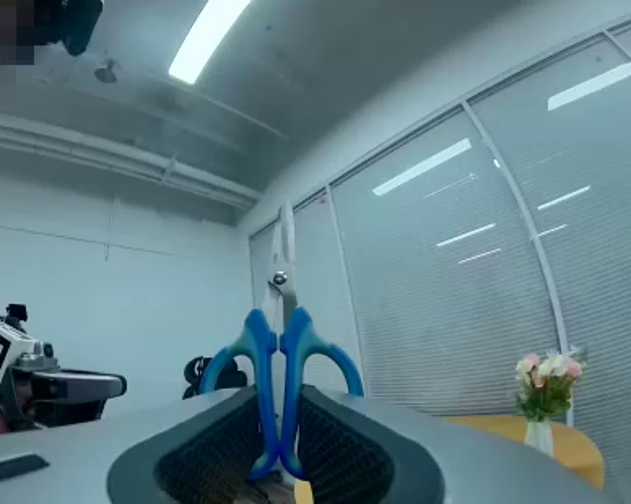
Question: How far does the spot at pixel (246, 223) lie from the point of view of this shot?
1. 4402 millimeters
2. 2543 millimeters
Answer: 2. 2543 millimeters

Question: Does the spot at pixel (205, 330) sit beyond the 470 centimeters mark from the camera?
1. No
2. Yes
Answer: 1. No

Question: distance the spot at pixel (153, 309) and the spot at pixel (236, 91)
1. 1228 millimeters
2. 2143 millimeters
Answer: 2. 2143 millimeters

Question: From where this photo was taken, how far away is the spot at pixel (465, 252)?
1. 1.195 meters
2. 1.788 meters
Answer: 1. 1.195 meters

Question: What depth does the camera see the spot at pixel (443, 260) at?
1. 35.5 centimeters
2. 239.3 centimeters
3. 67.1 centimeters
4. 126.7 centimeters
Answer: 4. 126.7 centimeters

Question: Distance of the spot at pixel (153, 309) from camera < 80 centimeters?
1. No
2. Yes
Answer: 1. No

